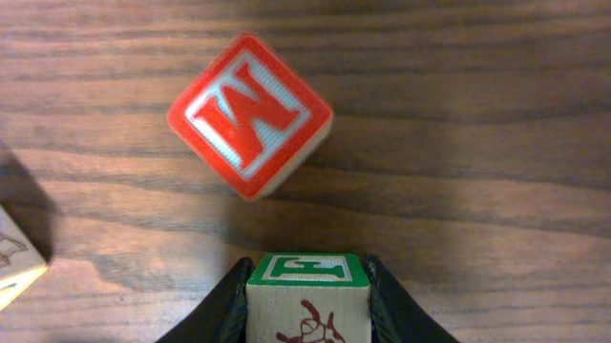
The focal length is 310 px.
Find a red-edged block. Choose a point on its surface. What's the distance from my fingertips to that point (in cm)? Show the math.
Where the fingertips would meet: at (302, 283), depth ≈ 9.5 cm
Red-edged block: at (249, 115), depth ≈ 7.4 cm
Ahead = object depth − fingertip depth = 7.4 − 9.5 = -2.1 cm
Right of the fingertips ≈ -1.2 cm
Down from the fingertips ≈ -4.8 cm
Straight-line distance = √(ahead² + right² + down²) = √((-2.1)² + (-1.2)² + (-4.8)²) = 5.4 cm
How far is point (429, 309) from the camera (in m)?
0.10
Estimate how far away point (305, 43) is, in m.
0.10
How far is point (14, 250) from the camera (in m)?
0.10
